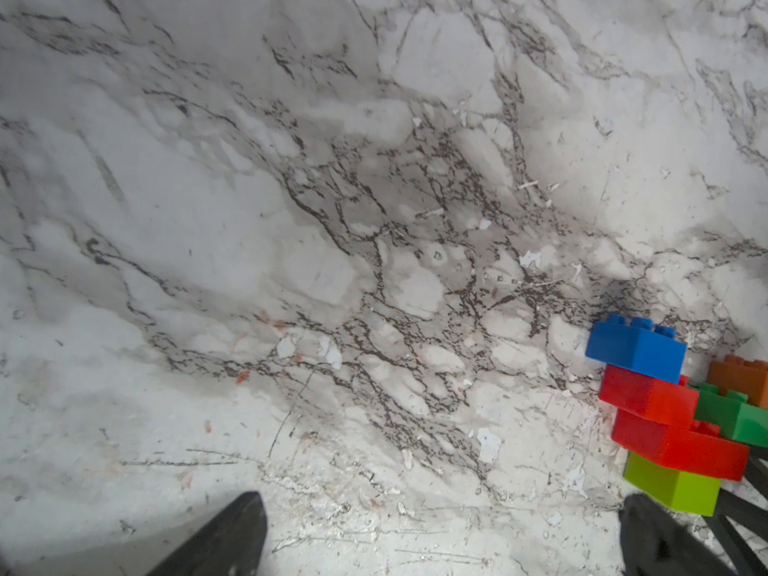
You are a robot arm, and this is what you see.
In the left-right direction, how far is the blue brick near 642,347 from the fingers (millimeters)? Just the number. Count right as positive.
+94
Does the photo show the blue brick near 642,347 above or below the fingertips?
above
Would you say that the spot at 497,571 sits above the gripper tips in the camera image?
no
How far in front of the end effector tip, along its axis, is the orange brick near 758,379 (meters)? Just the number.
0.097
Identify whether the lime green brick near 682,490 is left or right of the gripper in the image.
right
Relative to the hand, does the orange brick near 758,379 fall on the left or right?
right
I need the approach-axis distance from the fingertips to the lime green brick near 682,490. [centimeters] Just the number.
5.9
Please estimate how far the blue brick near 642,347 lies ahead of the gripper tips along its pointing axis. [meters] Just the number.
0.079
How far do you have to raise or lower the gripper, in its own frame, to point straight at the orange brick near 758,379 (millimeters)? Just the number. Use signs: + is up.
-37
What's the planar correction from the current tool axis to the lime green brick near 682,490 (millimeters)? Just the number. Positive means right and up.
(+121, -72)
